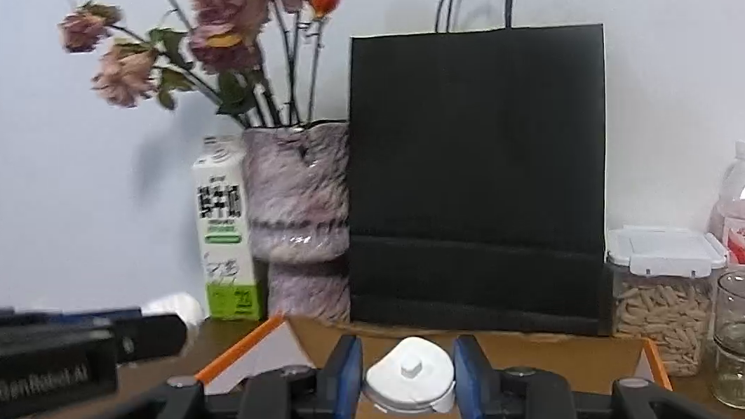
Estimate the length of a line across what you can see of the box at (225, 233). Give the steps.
Real size ≈ 23.5 cm
Opposite edges: (215, 138), (235, 319)
Apparent size = √((235 − 215)² + (319 − 138)²) = 182 px
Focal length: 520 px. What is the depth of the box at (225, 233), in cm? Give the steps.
Distance = focal length × real size ÷ apparent size = 520 × 23.5 ÷ 182 = 67.1 cm
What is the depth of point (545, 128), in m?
0.450
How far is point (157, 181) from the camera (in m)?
0.791
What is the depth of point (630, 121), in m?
0.523
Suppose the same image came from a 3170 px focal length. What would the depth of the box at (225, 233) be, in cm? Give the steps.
Distance = focal length × real size ÷ apparent size = 3170 × 23.5 ÷ 182 = 409.3 cm
